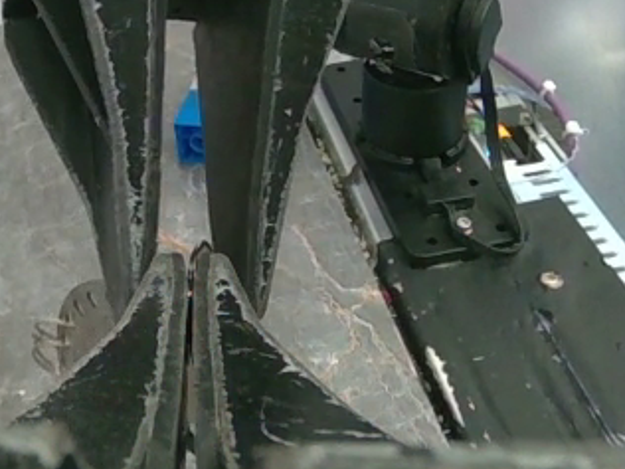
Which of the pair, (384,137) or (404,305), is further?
(384,137)

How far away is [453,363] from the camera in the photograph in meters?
0.436

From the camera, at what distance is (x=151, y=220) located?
0.152 metres

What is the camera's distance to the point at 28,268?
0.484m

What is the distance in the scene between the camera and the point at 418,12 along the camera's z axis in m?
0.436

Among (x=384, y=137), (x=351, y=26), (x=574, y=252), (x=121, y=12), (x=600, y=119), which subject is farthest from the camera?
(x=600, y=119)

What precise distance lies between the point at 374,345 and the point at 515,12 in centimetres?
34.5

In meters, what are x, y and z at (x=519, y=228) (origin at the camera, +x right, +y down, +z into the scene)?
(0.112, -0.004, 0.490)

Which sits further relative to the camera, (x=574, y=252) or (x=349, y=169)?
(x=349, y=169)

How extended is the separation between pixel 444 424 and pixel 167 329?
0.323 m

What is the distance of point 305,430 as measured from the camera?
3.22 inches

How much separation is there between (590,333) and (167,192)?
0.828 feet

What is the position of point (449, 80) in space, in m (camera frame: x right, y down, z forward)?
(0.072, -0.083, 0.465)

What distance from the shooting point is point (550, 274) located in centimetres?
46.9

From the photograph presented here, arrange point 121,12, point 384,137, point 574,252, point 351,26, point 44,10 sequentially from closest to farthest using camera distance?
1. point 121,12
2. point 44,10
3. point 351,26
4. point 574,252
5. point 384,137

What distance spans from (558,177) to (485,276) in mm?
99

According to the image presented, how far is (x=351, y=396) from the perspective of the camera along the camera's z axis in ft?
1.383

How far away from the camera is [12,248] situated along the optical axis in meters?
0.496

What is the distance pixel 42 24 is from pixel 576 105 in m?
0.468

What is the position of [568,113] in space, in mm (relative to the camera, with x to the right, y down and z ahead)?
(164, -80, 577)

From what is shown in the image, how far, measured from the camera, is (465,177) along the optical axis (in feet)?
1.706
